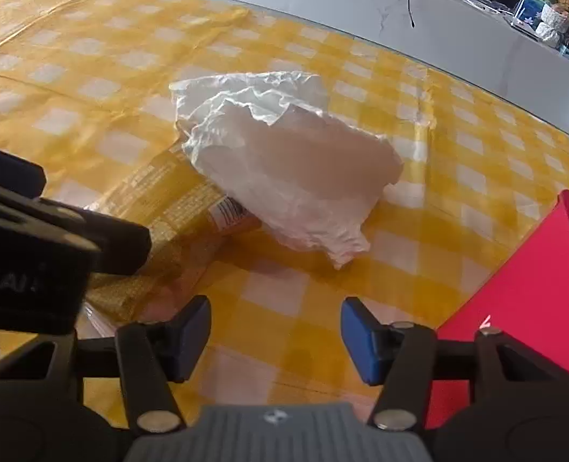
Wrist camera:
the packet at column 166, row 213 depth - 0.18 m
distance from camera to the tissue at column 285, row 165 - 0.20 m
distance from camera to pixel column 549, row 23 - 1.28 m
pixel column 491, row 373 z-depth - 0.07 m
point-to-point distance the packet at column 166, row 213–the tissue at column 285, row 165 - 0.06 m
pixel column 170, row 158 z-depth - 0.20 m
true distance pixel column 62, row 137 to pixel column 491, row 373 - 0.28 m
camera depth of pixel column 511, row 163 - 0.35 m
